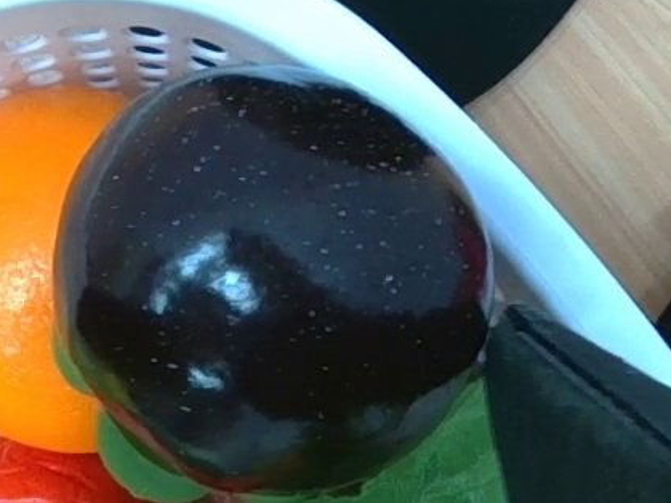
> What's the depth of the dark fruit seen at (274,269) in this frame? Measure in millimetres.
127
> Range to pixel (61,167)? Measure in millimetres.
185
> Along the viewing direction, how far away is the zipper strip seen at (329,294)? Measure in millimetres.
not in view
